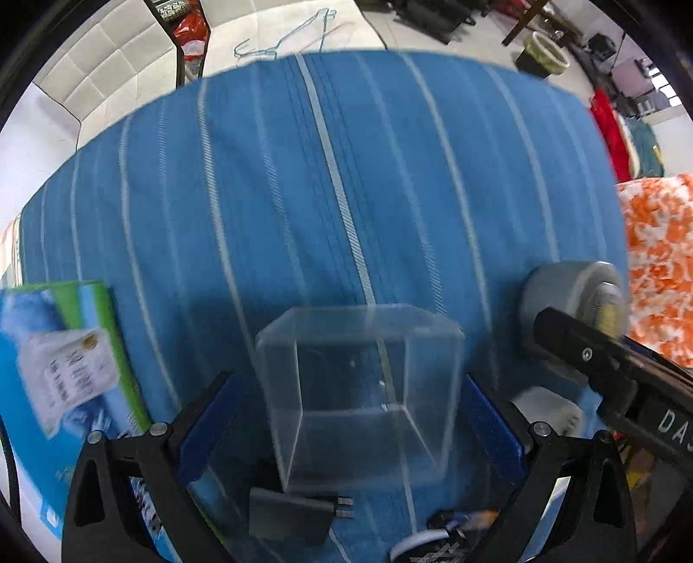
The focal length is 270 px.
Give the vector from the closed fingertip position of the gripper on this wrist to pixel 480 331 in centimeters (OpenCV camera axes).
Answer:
(7.4, -1.4, 0.5)

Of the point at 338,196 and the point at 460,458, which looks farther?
the point at 460,458

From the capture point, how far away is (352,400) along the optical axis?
0.134 m

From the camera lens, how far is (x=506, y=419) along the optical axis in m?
0.071

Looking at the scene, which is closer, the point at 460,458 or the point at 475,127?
the point at 475,127

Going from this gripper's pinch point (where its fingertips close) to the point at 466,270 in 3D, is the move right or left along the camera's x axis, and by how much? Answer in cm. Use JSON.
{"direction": "right", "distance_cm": 6.3}

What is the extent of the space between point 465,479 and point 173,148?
0.969 ft

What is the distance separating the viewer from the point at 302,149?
0.120m

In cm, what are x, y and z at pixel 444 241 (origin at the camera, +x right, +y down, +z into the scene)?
(4.9, -2.8, 12.9)

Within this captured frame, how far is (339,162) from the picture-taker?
0.399 ft

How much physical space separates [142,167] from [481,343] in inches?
9.10

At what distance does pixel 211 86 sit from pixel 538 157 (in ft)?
0.718

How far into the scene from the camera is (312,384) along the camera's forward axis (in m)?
0.131

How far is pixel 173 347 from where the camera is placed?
124mm

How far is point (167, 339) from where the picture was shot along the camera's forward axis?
124 millimetres

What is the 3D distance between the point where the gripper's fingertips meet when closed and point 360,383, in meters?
0.014

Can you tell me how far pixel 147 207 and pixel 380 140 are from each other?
137 mm

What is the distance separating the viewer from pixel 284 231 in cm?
12.3

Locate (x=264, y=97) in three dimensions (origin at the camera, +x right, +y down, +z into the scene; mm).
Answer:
(-48, -112, 114)

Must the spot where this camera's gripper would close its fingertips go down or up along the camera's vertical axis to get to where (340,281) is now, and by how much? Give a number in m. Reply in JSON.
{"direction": "up", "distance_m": 0.041}

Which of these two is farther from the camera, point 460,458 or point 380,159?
point 460,458

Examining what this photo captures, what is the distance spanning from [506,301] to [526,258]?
0.030 metres

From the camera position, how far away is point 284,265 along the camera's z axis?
0.409 feet

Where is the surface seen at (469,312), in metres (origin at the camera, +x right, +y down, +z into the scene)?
(0.066, 0.010, 0.133)

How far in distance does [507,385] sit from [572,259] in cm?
10.0
